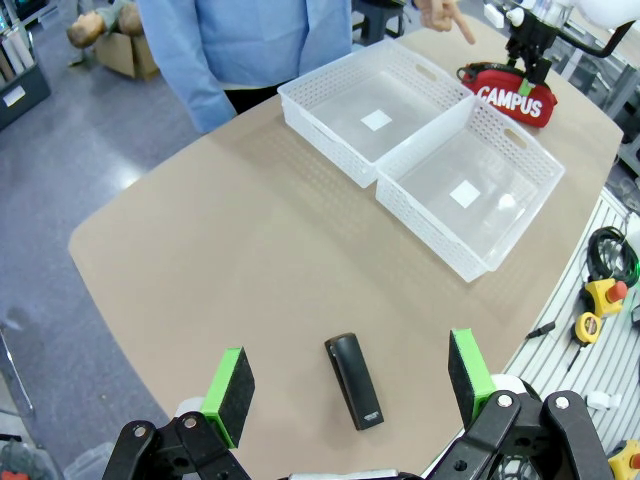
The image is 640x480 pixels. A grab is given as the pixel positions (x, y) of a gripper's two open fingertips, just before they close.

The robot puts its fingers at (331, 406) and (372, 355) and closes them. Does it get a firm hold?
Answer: Yes

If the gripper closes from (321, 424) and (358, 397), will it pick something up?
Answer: No

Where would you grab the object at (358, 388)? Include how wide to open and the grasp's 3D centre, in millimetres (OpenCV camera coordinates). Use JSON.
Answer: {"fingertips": [[332, 387], [372, 373]], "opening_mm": 53, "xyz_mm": [39, 164, 421]}

